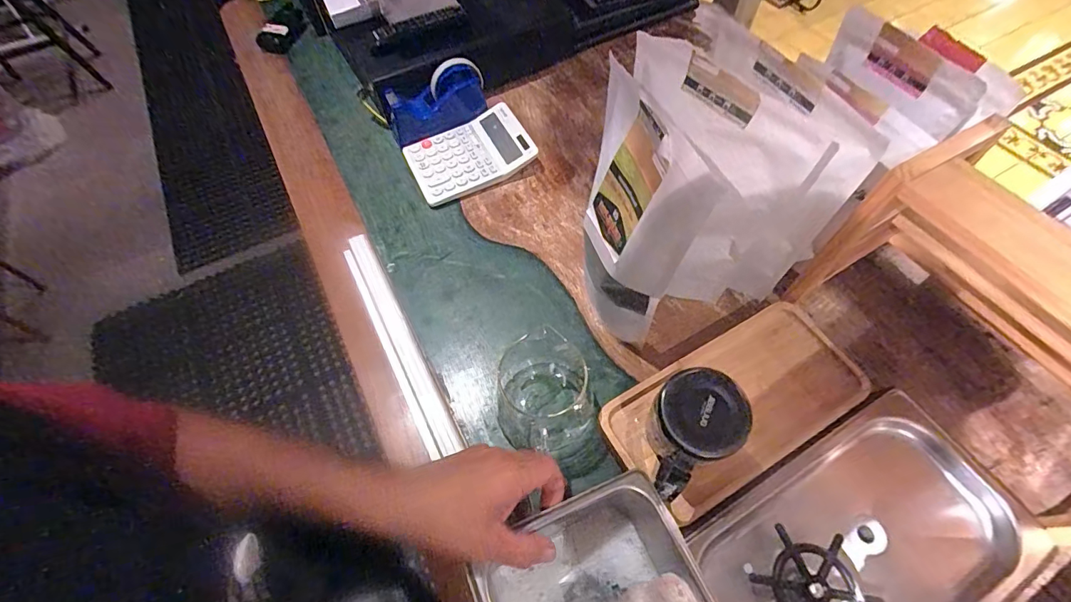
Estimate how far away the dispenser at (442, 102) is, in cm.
72.6
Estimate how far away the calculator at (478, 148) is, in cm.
71.3
